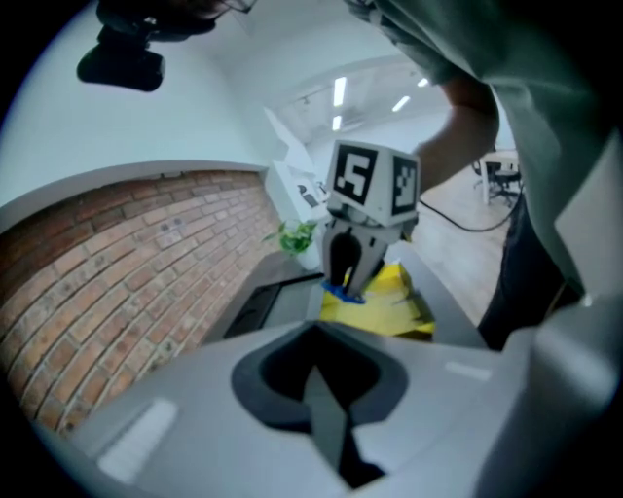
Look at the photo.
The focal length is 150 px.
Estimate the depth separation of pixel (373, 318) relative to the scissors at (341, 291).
about 8.7 cm
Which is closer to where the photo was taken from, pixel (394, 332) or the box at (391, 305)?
pixel (394, 332)
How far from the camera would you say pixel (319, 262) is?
about 59.5 cm
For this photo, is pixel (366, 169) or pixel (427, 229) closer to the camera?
pixel (366, 169)
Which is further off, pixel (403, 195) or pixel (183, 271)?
pixel (183, 271)
